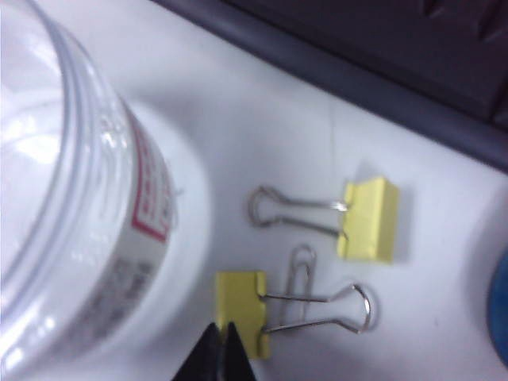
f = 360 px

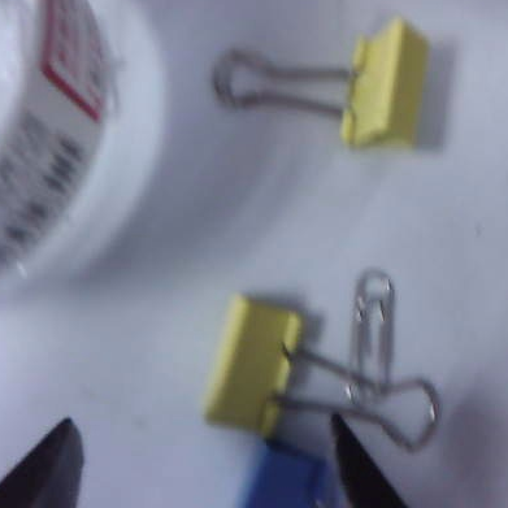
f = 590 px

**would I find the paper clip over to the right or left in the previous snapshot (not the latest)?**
right

